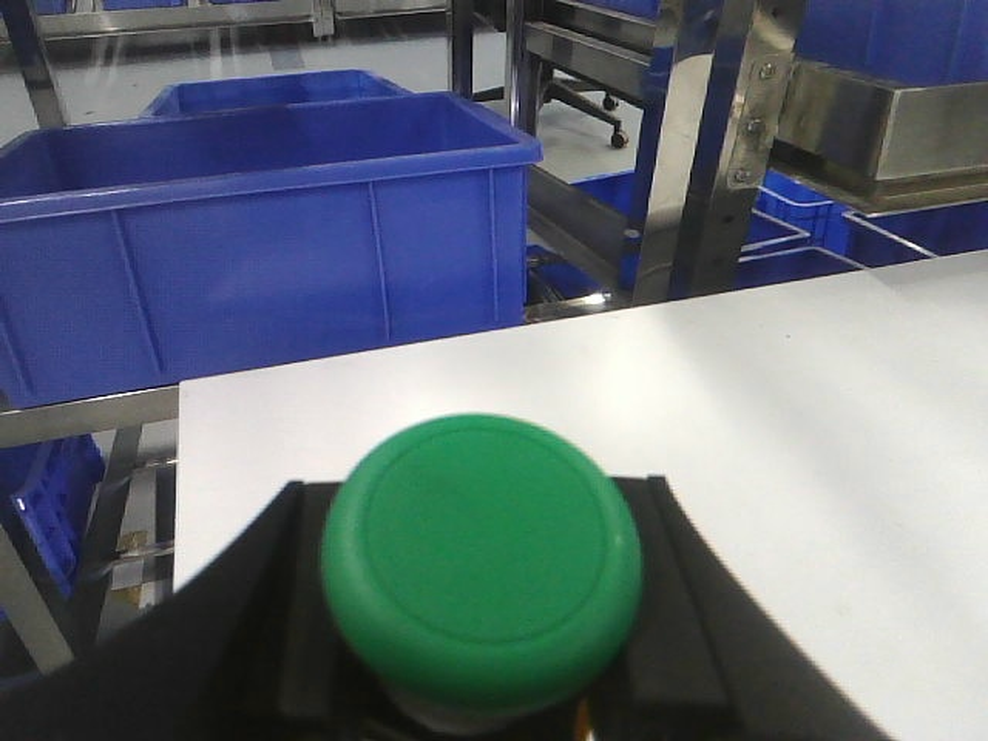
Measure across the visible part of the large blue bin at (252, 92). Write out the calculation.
Real size ~ 32.9 cm
Edge pixels: (153, 101), (387, 80)
Size in pixels = sqrt((387 - 153)**2 + (101 - 80)**2) = 235 px
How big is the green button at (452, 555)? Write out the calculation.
Real size ~ 3.5 cm
Edge pixels: (328, 524), (637, 601)
Size in pixels = sqrt((637 - 328)**2 + (601 - 524)**2) = 318 px
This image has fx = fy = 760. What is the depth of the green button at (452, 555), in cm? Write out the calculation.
Distance = focal length * real size / size in pixels = 760 * 3.5 / 318 = 8.4 cm
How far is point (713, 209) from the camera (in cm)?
74.1
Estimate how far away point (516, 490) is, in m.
0.094
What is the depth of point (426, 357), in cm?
59.1
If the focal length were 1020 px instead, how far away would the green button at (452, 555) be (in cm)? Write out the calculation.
Distance = focal length * real size / size in pixels = 1020 * 3.5 / 318 = 11.2 cm
